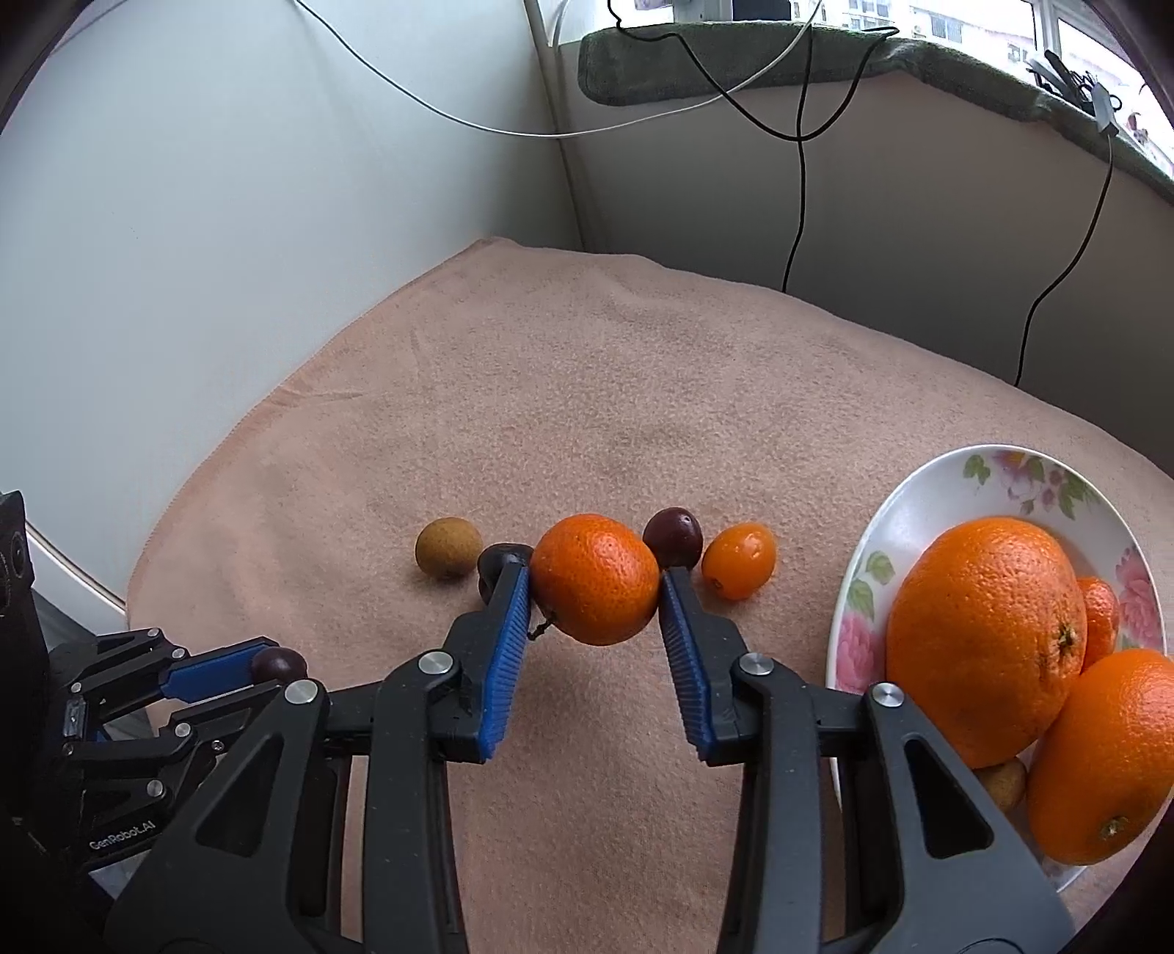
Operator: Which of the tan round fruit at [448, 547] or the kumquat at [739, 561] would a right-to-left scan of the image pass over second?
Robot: the tan round fruit
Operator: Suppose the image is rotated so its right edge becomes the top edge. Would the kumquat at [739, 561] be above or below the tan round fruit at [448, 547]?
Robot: above
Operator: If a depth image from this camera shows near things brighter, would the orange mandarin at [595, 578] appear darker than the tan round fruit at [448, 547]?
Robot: no
